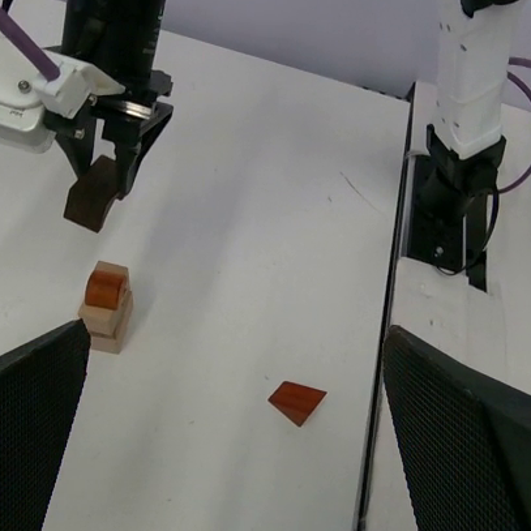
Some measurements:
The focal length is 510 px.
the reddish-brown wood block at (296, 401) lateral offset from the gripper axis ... 0.049 meters to the right
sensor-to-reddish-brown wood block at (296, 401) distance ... 0.515 meters
